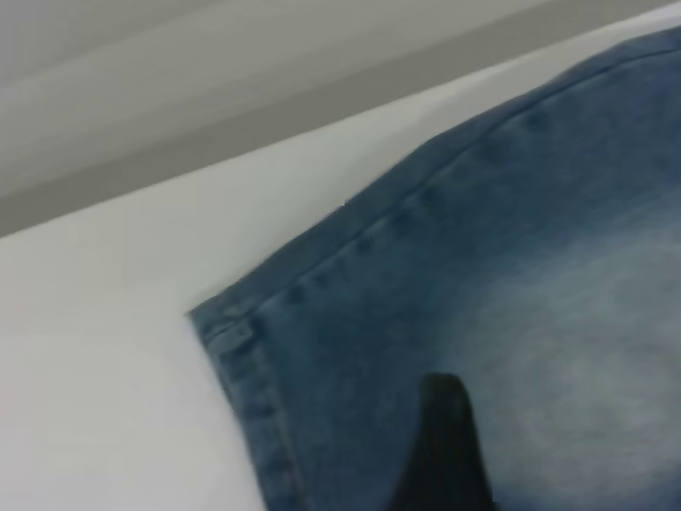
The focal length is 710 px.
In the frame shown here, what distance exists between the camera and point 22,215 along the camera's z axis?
34.6cm

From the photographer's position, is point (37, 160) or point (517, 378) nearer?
point (517, 378)

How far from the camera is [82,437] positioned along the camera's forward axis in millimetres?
314

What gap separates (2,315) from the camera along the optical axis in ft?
1.086

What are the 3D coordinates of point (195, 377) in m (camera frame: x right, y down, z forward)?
(-0.064, 0.054, 0.316)

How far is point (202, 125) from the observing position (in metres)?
0.358

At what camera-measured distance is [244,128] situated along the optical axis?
350 mm

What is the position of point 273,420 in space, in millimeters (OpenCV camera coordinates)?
(-28, 70, 300)

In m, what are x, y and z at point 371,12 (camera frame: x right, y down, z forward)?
(0.016, -0.123, 0.361)

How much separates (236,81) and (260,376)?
0.516 feet

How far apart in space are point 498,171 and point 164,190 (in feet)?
0.511

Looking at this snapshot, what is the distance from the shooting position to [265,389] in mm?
302

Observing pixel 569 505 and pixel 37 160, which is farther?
pixel 37 160

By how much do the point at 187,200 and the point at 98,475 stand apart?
12.9 cm

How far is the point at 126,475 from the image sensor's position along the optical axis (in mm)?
308

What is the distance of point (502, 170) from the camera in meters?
0.290

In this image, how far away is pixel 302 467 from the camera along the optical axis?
29.5cm

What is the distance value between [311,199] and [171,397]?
10.9 centimetres

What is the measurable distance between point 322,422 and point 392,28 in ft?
0.670
